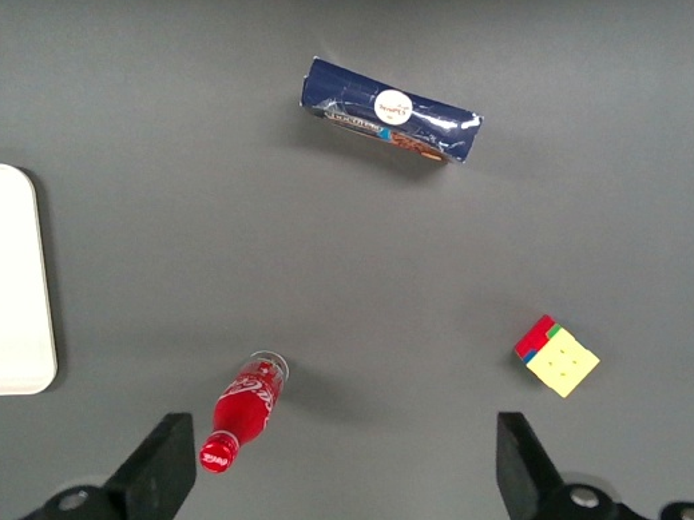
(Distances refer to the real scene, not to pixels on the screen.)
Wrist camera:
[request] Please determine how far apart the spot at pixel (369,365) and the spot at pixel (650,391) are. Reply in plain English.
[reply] They're about 13.3 inches apart.
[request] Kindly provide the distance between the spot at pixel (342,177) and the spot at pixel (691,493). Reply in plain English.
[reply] approx 22.7 inches
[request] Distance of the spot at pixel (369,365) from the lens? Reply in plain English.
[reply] Approximately 23.9 inches.
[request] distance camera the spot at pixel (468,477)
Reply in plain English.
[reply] Maybe 24.6 inches.
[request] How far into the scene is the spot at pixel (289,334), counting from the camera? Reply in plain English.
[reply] I'd estimate 23.9 inches.
